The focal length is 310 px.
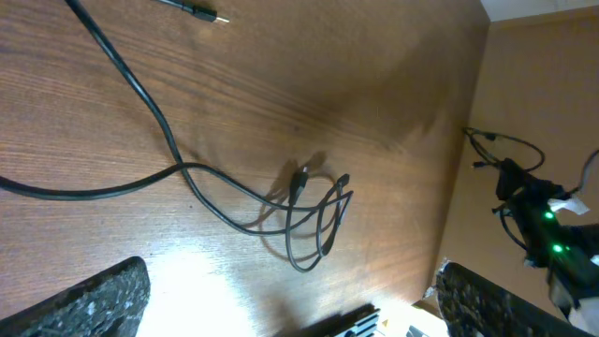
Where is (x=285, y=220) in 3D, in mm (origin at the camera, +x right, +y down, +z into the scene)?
(-19, 68, 405)

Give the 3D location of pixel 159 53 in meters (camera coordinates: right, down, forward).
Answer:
(-0.120, -0.098, 0.258)

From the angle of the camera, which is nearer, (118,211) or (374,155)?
(118,211)

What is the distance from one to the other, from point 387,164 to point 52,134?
49.3 centimetres

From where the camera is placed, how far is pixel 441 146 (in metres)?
0.746

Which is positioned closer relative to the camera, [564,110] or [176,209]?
[176,209]

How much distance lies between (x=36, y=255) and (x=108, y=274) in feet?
0.689

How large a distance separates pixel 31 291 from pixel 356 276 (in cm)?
47.0

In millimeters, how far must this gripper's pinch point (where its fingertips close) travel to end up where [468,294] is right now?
49

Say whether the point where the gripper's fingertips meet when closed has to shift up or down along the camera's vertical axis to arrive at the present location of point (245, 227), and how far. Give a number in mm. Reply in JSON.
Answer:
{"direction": "down", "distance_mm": 35}

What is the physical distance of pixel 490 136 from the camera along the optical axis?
0.830 m

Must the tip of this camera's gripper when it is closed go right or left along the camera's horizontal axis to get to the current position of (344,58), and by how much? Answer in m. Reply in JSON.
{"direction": "right", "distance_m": 0.064}

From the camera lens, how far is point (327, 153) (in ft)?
1.440

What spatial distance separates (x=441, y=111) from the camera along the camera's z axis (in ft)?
2.319

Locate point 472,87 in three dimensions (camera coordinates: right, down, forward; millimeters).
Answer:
(472, -224, 828)

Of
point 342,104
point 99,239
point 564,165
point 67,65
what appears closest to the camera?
point 67,65

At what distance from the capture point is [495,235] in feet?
2.647

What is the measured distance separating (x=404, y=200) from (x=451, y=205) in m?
0.320

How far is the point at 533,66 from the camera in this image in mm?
779

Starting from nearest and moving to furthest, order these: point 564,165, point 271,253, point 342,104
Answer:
1. point 271,253
2. point 342,104
3. point 564,165

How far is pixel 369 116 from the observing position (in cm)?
49.8

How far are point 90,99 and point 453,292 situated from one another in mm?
264

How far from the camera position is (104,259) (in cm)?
25.6

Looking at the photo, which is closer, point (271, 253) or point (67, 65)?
point (67, 65)

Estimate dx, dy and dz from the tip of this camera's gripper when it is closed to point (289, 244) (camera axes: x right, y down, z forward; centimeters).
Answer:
(-1.3, 6.8, 31.4)

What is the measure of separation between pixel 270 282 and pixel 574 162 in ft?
2.526

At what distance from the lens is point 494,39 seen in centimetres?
84.4
